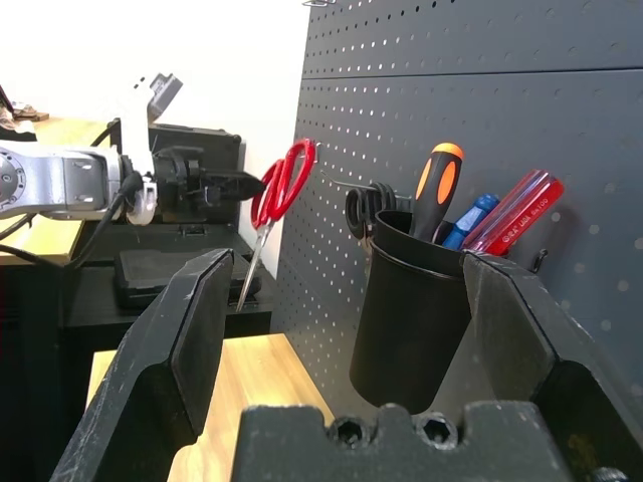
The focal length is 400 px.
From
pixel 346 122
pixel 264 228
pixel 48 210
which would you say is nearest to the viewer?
pixel 48 210

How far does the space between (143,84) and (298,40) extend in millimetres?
772

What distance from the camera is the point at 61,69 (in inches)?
65.05

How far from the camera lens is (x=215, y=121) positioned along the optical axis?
1.66 metres

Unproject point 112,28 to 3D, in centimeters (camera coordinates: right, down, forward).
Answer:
(-82.9, -84.5, 158.8)

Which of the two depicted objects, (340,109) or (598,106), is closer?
(598,106)

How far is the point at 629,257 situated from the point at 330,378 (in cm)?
38.8

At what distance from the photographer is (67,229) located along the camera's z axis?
2.157 ft

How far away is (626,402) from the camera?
2.62 inches

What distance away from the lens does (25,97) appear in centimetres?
169.1

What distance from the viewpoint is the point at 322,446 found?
0.05 m

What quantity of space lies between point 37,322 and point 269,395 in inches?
15.00

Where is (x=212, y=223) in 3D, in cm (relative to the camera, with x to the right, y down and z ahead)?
(-40.8, -6.1, 153.8)

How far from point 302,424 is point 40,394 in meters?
0.77

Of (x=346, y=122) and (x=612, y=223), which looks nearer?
(x=612, y=223)

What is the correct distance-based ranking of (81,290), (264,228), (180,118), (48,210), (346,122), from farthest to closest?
(180,118)
(81,290)
(346,122)
(264,228)
(48,210)

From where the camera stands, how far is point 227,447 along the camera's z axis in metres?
0.44

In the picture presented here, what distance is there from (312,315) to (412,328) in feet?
1.16

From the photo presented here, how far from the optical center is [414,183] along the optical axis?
1.234ft

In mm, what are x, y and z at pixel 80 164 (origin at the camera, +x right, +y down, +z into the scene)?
(-172, -54, 287)

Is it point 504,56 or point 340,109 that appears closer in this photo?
point 504,56

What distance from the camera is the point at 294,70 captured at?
1033 millimetres

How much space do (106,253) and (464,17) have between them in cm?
108.3
